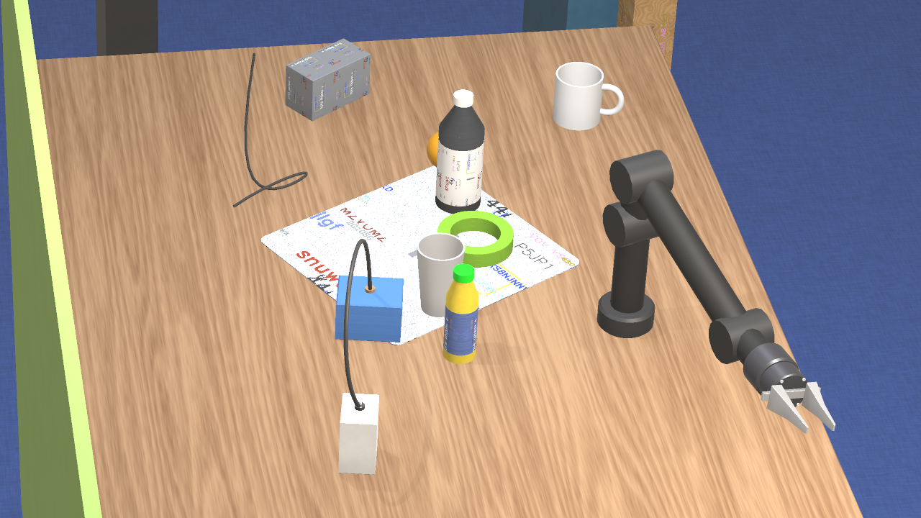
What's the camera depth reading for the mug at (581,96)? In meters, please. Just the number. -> 5.22
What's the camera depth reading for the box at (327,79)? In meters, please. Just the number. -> 5.22
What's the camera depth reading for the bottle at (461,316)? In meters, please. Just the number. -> 4.69
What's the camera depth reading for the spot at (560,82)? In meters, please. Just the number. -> 5.22
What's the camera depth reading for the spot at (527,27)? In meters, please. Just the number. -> 7.03
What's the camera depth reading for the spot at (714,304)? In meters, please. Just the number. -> 4.60
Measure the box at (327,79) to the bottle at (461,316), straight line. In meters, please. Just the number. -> 0.68
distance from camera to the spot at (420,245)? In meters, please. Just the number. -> 4.80
